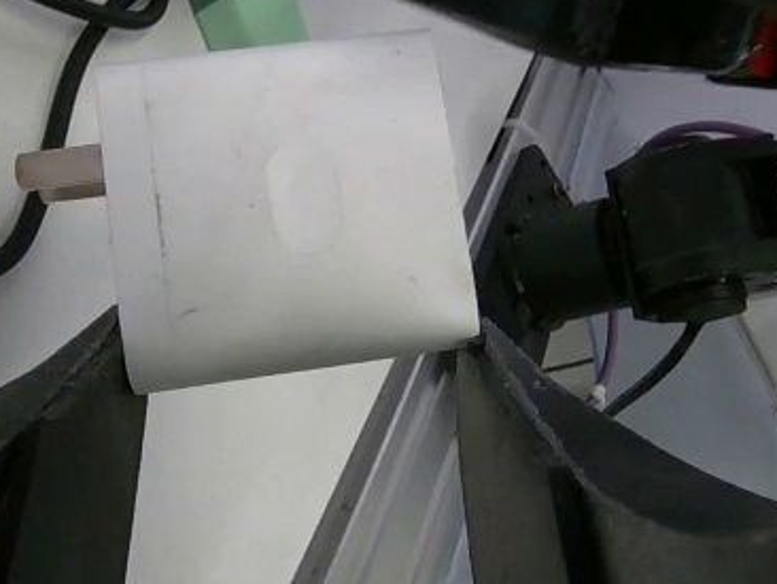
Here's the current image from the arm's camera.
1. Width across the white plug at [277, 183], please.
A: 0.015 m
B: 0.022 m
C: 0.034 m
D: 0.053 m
D
